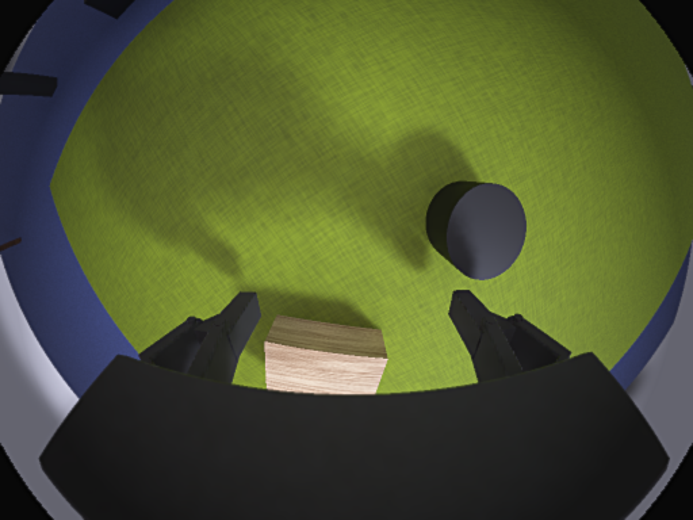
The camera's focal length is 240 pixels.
Comparing how far the cylinder located at (477, 228) and the block located at (324, 358) are from the camera, the nearer is the cylinder.
The spot at (171, 186) appears at a camera distance of 117 millimetres.
As the crow flies, the block located at (324, 358) to the spot at (302, 76) is 149 millimetres.
Between the spot at (436, 313) and the spot at (302, 76), the one that comes first in depth is the spot at (302, 76).
Depth-wise, of the spot at (270, 293) and the spot at (395, 87), the nearer is the spot at (395, 87).
Taking depth into account, the spot at (270, 293) and the cylinder located at (477, 228) are 117 millimetres apart.
